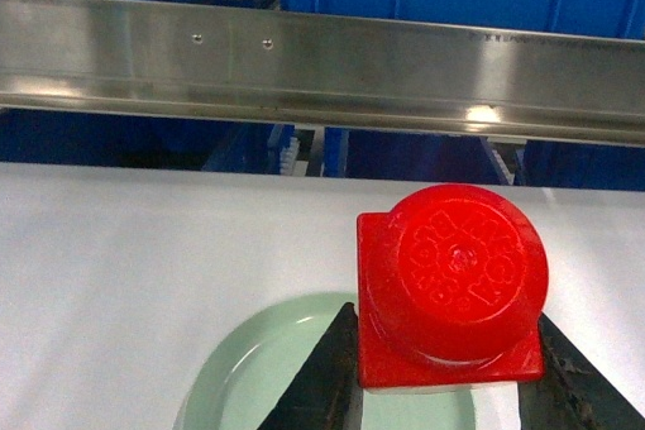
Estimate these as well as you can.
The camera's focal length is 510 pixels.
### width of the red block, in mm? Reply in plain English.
The real-world width of the red block is close to 31 mm.

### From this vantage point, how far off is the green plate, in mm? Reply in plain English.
In this image, the depth of the green plate is roughly 329 mm.

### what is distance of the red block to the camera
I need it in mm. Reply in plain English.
Along the camera's viewing axis, the red block is 74 mm out.

